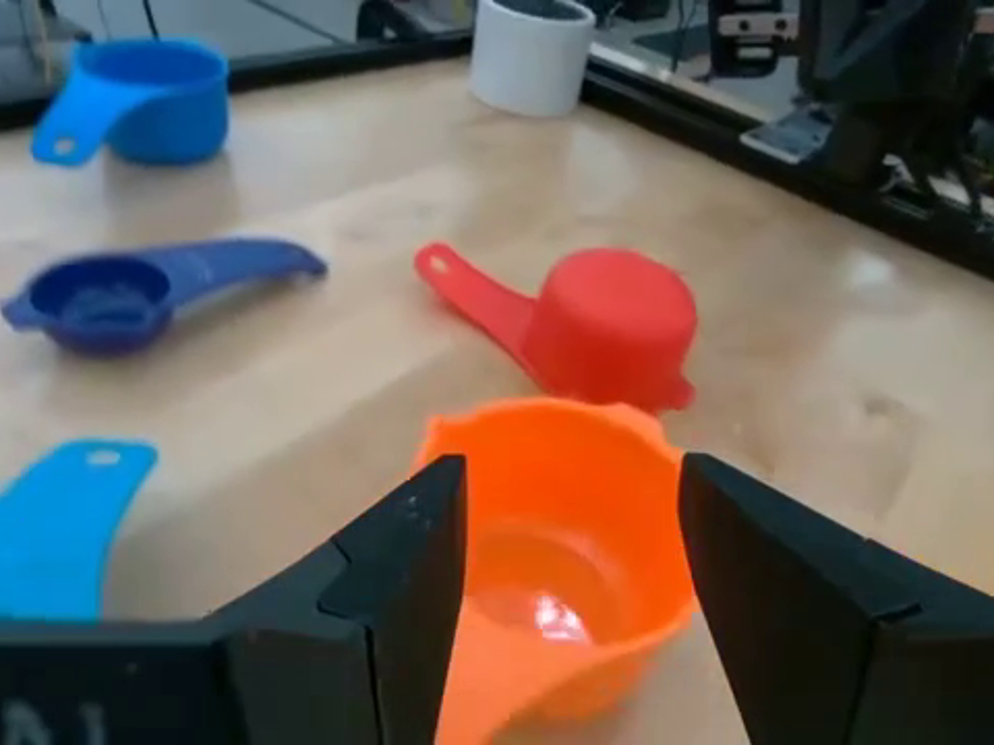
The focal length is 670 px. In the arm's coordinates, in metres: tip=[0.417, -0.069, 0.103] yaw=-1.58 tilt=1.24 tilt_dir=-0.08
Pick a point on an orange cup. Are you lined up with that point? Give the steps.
Orange cup: pixel (576, 582)
Where the gripper would land if lowered vertically: (505, 676)
Error right in the picture ≈ 0.031 m
Error up in the picture ≈ 0.058 m
Picture right, in the arm's axes = (cos(yaw), sin(yaw)) = (cos(-1.58), sin(-1.58)) = (-0.009, -1.000)
Picture up, in the arm's axes = (-sin(yaw), cos(yaw)) = (1.000, -0.009)
Move = error right * picture right + error up * picture up = 0.031 * (-0.009, -1.000) + 0.058 * (1.000, -0.009) = (0.058, -0.032) m
New position = tip + move = (0.417, -0.069) + (0.058, -0.032) = (0.475, -0.101) m
Length of the move = sqrt(0.058^2 + (-0.032)^2) = 0.066 m
Lined up (within 0.02 m)? 0.066 >= 0.02, so no
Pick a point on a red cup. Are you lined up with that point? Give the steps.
Red cup: pixel (599, 338)
Where the gripper would land if lowered vertically: (505, 676)
Error right in the picture ≈ 0.039 m
Error up in the picture ≈ 0.152 m
Picture right, in the arm's axes = (cos(yaw), sin(yaw)) = (cos(-1.58), sin(-1.58)) = (-0.009, -1.000)
Picture up, in the arm's axes = (-sin(yaw), cos(yaw)) = (1.000, -0.009)
Move = error right * picture right + error up * picture up = 0.039 * (-0.009, -1.000) + 0.152 * (1.000, -0.009) = (0.152, -0.040) m
New position = tip + move = (0.417, -0.069) + (0.152, -0.040) = (0.569, -0.109) m
Length of the move = sqrt(0.152^2 + (-0.040)^2) = 0.157 m
Lined up (within 0.02 m)? 0.157 >= 0.02, so no
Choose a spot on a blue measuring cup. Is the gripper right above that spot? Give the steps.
Blue measuring cup: pixel (143, 96)
Where the gripper would land if lowered vertically: (505, 676)
Error right in the picture ≈ -0.198 m
Error up in the picture ≈ 0.288 m
Picture right, in the arm's axes = (cos(yaw), sin(yaw)) = (cos(-1.58), sin(-1.58)) = (-0.009, -1.000)
Picture up, in the arm's axes = (-sin(yaw), cos(yaw)) = (1.000, -0.009)
Move = error right * picture right + error up * picture up = -0.198 * (-0.009, -1.000) + 0.288 * (1.000, -0.009) = (0.290, 0.195) m
New position = tip + move = (0.417, -0.069) + (0.290, 0.195) = (0.707, 0.126) m
Length of the move = sqrt(0.290^2 + 0.195^2) = 0.349 m
Lined up (within 0.02 m)? 0.349 >= 0.02, so no
